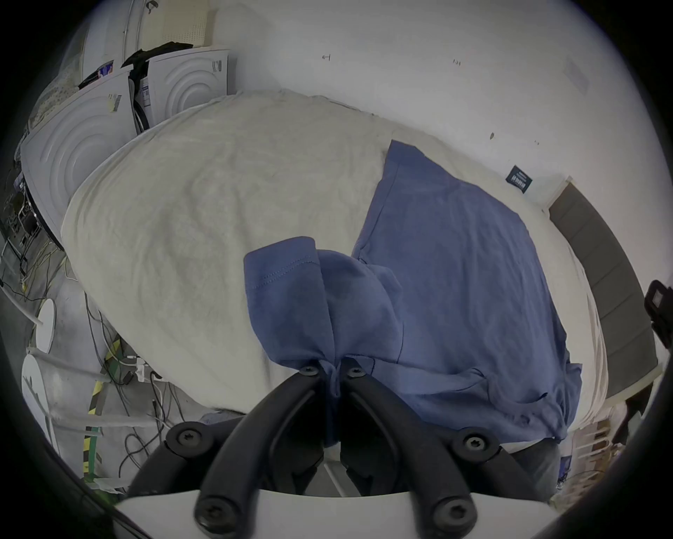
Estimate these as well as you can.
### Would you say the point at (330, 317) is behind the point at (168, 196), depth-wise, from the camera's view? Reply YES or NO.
NO

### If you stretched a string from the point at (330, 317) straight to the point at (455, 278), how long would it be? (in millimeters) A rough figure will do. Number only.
215

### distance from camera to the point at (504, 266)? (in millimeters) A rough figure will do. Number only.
299

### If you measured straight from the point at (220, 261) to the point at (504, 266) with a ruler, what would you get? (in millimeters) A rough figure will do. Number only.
464

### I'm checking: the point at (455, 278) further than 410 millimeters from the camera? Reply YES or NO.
NO

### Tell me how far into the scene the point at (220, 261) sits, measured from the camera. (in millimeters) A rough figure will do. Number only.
191

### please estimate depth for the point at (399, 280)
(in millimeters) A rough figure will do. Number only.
229

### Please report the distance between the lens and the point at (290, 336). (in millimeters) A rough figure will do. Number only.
109

